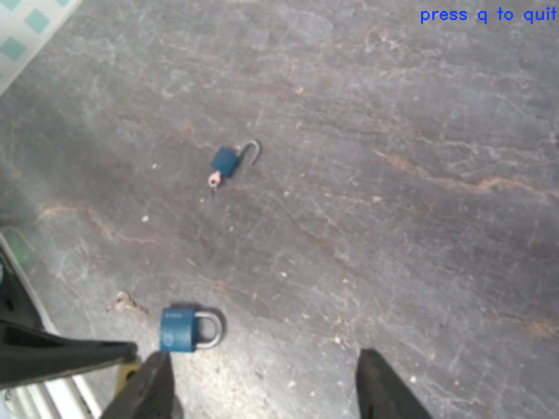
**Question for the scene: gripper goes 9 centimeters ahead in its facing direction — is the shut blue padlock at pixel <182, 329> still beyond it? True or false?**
true

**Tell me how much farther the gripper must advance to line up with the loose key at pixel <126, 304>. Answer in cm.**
20.0

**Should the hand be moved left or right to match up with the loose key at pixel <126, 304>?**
left

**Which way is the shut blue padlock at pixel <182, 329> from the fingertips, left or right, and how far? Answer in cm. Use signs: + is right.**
-7.6

